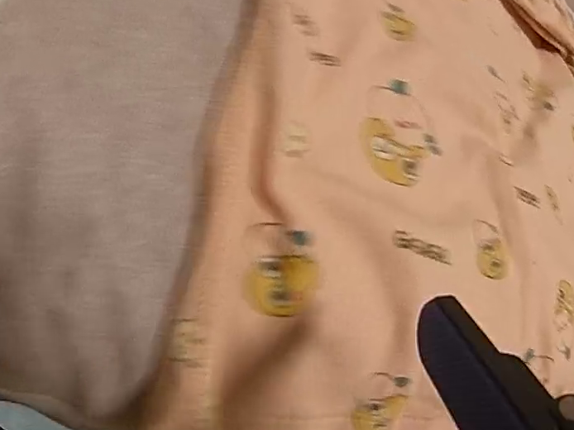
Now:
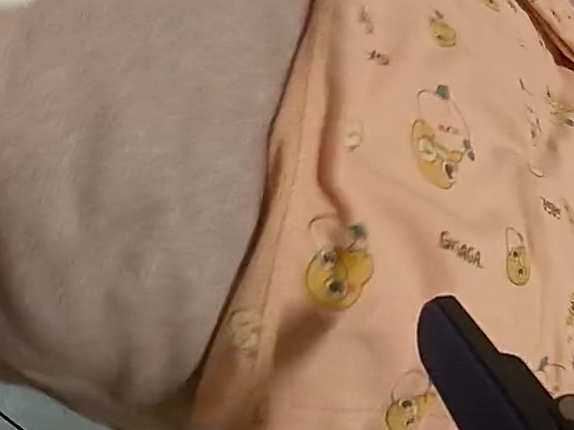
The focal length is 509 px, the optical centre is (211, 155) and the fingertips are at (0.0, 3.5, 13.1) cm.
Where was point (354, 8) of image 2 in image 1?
[289, 11]
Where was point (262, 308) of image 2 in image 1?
[205, 319]
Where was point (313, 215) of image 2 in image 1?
[249, 224]
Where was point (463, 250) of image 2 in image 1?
[425, 247]
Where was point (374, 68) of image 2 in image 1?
[319, 69]
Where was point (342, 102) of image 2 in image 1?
[278, 107]
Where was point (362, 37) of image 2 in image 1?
[301, 39]
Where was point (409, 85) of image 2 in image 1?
[360, 83]
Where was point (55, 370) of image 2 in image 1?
[18, 384]
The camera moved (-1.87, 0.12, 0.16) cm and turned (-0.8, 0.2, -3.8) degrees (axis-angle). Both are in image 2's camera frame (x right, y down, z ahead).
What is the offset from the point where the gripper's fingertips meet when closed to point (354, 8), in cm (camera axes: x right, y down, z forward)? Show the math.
In image 1: (289, 11)
Lens distortion: too large to triangulate
Depth by eye: about 16.2 cm
Right of the camera: about 4.8 cm
Down from the camera: about -4.9 cm
From the fingertips = (right, down, depth) - fingertips = (4.8, -4.9, 16.2) - (0.0, 3.5, 13.1) = (4.8, -8.4, 3.1) cm
Between the fingers? no
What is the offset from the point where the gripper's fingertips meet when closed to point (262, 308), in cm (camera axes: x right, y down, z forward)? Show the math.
In image 1: (205, 319)
Lens distortion: small
Corrected for the turn = (205, 319) rotated by (0.8, -0.2, 3.8) degrees = (193, 310)
Shift in x = 193 - 262 = -69 px
Pixels from centre = 193 - 211 = -18 px
Depth = (focal length * move right - pixels from centre * move ahead) / shift = (509 * (-1.87) - (-18) * 0.16) / (-69) = (-951.83 - (-2.88)) / (-69) = -948.95 / (-69) = 13.8 cm
Right of the camera: about 1.4 cm
Down from the camera: about 4.3 cm
From the fingertips = (right, down, depth) - fingertips = (1.4, 4.3, 13.8) - (0.0, 3.5, 13.1) = (1.4, 0.8, 0.7) cm
Between the fingers? yes
